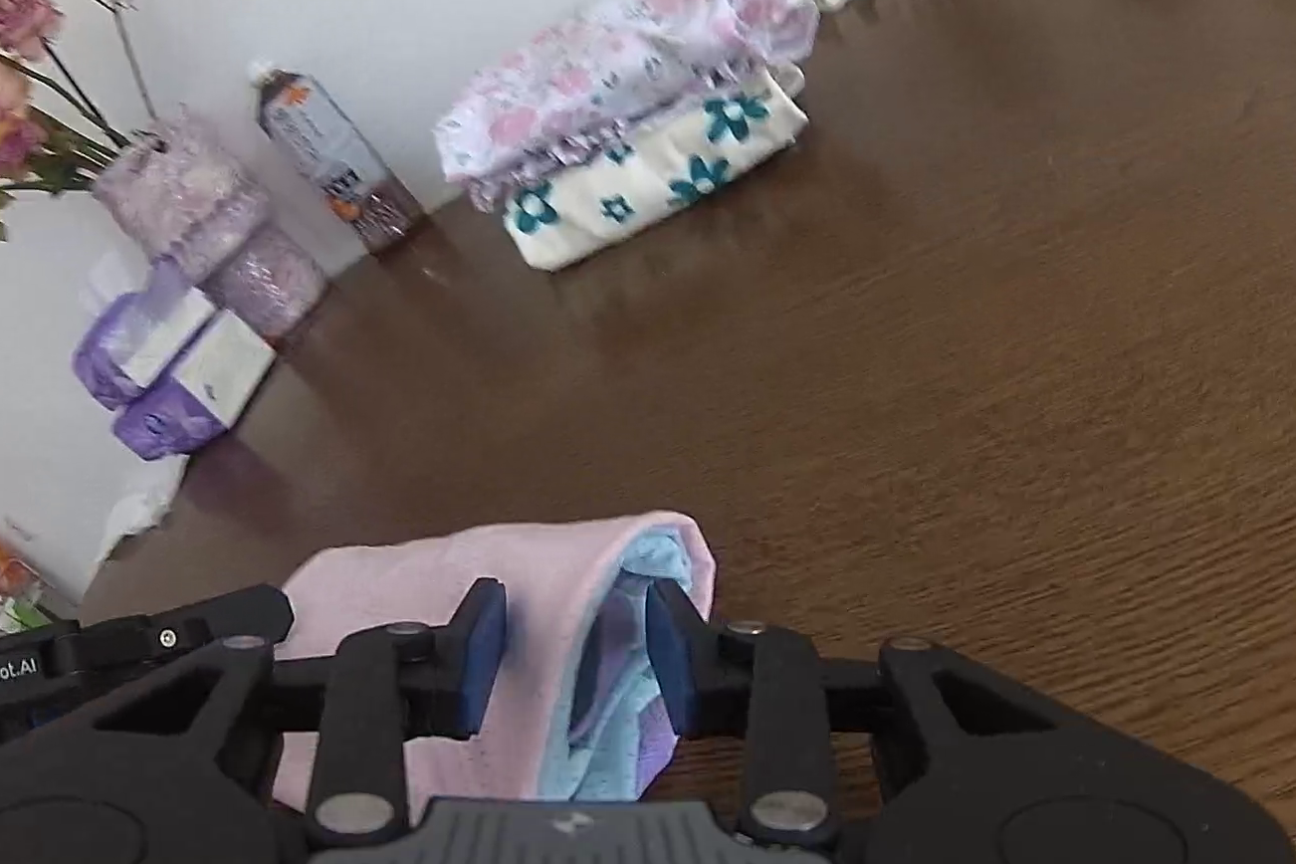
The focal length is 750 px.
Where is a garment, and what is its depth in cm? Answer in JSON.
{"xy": [673, 162], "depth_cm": 33.2}
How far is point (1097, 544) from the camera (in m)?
0.131
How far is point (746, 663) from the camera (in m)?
0.092
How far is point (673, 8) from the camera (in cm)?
29.7
